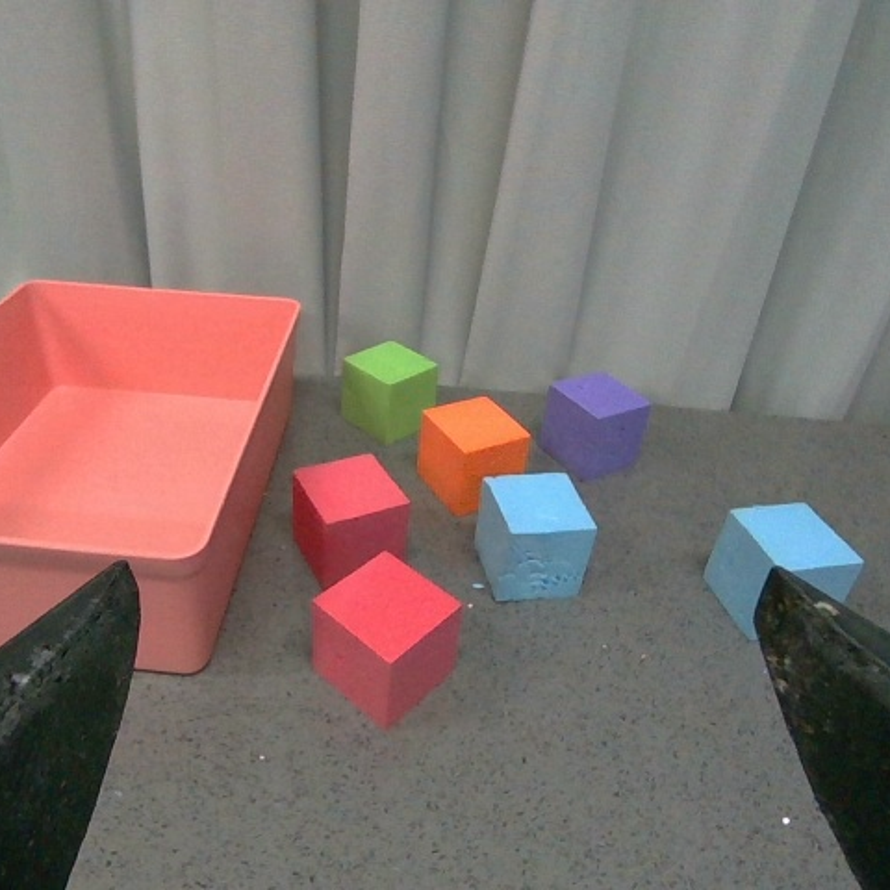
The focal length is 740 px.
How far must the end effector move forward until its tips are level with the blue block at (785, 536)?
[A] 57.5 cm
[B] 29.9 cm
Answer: B
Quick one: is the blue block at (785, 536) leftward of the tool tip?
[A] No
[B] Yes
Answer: A
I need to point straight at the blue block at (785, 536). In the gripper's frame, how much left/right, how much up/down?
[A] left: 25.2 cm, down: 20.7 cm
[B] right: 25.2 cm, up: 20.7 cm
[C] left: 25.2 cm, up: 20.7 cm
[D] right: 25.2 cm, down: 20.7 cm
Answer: D
